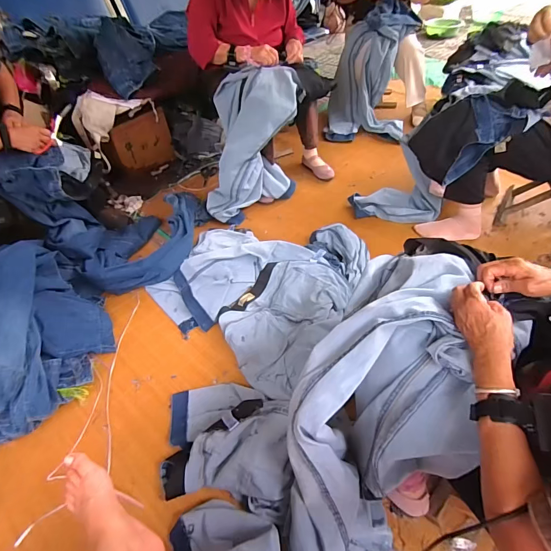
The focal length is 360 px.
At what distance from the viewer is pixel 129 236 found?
144.1 cm

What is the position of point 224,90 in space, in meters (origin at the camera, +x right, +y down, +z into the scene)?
(-0.219, -0.793, 1.525)

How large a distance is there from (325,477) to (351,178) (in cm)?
149.9

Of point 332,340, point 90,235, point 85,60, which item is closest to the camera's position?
point 332,340

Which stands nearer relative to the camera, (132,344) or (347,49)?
(132,344)

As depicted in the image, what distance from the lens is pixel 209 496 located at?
81.7 centimetres

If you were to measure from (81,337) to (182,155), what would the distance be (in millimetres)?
1263

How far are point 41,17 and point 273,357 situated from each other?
1859 mm

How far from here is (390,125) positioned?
2055 millimetres

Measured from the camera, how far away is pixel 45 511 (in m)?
0.818

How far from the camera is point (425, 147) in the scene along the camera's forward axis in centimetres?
129.0

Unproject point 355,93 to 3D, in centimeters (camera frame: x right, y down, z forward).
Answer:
(47.3, -107.7, 210.7)

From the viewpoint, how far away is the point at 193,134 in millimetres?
2024

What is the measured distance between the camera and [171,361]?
3.526 feet

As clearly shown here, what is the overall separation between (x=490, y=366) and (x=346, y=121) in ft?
6.511

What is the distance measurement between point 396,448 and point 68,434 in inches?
32.66

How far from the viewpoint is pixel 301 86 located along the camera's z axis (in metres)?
1.472

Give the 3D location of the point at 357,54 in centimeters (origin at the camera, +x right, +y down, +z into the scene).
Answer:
(46.4, -124.7, 200.8)

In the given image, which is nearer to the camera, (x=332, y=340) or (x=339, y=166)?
(x=332, y=340)

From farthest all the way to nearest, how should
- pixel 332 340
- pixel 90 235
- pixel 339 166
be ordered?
pixel 339 166 → pixel 90 235 → pixel 332 340

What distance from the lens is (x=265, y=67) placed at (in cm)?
144.9

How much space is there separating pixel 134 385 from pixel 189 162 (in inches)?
53.44
